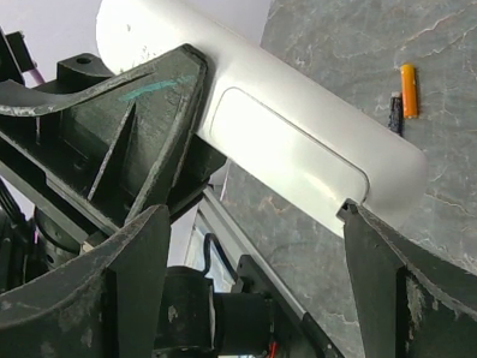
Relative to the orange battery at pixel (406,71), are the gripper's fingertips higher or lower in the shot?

lower

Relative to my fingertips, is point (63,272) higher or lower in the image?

lower

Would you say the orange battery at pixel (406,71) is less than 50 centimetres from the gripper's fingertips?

yes

